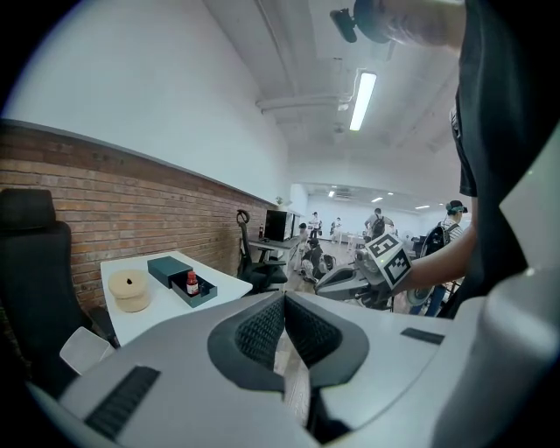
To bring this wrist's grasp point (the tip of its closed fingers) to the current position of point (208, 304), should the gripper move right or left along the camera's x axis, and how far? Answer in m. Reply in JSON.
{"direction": "left", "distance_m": 0.310}

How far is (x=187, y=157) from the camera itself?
0.87 m

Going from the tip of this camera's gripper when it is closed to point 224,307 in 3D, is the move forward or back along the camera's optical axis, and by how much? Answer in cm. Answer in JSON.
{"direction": "back", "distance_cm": 4.3}

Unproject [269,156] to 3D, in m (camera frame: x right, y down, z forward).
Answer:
(-0.237, -1.315, 2.315)

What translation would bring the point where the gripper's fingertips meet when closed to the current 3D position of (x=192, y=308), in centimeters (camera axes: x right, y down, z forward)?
(-35.4, 26.4, 28.9)

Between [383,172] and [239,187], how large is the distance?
11.407 feet

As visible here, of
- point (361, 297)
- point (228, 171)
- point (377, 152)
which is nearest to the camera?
point (361, 297)

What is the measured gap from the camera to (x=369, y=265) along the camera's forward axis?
235 millimetres

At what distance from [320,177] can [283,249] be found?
7.611 feet

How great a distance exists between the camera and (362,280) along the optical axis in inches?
9.06

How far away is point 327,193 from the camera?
4.92 metres

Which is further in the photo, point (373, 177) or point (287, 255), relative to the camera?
point (373, 177)

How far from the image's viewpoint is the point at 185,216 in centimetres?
106.8

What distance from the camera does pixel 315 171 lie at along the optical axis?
322.1 cm

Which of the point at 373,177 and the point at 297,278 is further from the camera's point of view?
the point at 373,177

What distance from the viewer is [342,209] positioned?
480.7 cm

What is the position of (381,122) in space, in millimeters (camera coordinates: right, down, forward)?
(2013, -2127, 1908)

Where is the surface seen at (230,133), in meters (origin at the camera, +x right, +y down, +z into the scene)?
(-0.588, -1.049, 1.264)

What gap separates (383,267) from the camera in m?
0.19

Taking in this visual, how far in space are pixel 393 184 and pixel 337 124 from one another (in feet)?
6.90

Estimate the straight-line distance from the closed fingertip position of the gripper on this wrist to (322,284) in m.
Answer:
0.20

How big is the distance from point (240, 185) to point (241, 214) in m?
0.41

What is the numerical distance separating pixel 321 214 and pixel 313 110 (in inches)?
144.02

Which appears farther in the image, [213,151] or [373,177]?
[373,177]

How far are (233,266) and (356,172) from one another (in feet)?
11.34

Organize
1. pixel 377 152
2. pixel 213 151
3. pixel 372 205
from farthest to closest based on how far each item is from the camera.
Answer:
pixel 372 205, pixel 377 152, pixel 213 151

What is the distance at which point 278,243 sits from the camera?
76.25 inches
